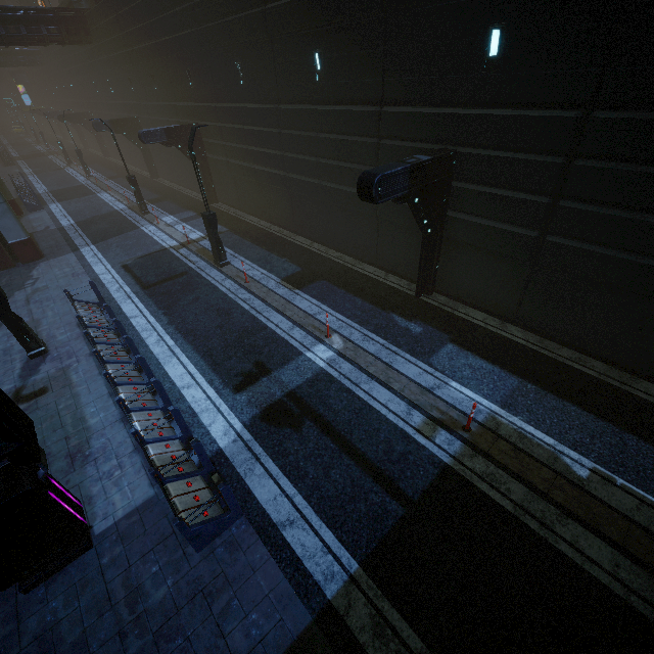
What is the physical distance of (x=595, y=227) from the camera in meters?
7.99

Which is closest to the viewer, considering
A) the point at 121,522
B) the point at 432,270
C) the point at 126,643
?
the point at 126,643

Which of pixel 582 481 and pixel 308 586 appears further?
pixel 582 481

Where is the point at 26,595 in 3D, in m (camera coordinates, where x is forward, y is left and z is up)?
(5.80, 5.33, -4.76)

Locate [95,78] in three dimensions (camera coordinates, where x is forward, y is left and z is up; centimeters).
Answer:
(3288, 2327, 2502)

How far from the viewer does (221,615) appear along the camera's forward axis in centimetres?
541

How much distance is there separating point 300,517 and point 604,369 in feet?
29.6

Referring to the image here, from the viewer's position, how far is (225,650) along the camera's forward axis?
5082mm

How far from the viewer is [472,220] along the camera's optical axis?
1022 cm

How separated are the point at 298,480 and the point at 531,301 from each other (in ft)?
28.4

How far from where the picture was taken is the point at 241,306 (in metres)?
12.7

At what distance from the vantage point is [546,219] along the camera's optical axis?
28.8 ft

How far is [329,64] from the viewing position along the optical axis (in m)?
11.8

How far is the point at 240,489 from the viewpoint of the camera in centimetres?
705

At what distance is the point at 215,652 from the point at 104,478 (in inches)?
172

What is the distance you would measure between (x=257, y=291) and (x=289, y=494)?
849cm

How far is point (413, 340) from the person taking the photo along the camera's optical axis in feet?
34.5

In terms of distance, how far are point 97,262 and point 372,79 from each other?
15.3 meters

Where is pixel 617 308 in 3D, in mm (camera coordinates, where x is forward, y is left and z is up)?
(8562, -7613, 495)

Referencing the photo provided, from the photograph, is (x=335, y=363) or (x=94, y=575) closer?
(x=94, y=575)

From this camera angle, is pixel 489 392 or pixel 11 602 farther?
pixel 489 392

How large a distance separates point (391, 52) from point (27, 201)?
2811cm

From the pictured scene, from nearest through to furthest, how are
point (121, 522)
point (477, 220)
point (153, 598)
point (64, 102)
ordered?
point (153, 598)
point (121, 522)
point (477, 220)
point (64, 102)
